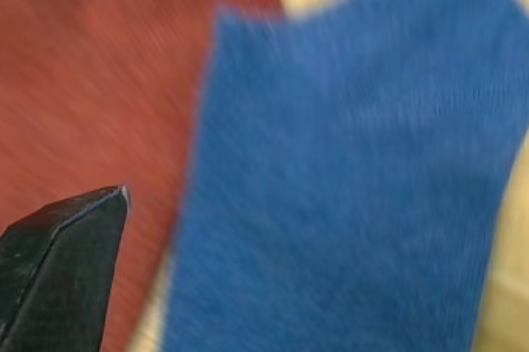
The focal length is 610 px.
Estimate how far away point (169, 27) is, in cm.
17.8
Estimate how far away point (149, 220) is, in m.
0.165
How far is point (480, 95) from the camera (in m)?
0.173
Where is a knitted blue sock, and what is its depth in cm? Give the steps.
Location: (359, 135)
Edges: (183, 205), (486, 266)
Size in pixels = sqrt((486 - 183)^2 + (266 - 205)^2) = 309 px
Actual size: about 8.2 cm
Depth = focal length * actual size / size in pixels = 610 * 8.2 / 309 = 16.2 cm
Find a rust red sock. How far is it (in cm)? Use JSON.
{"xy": [79, 58], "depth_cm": 17.4}
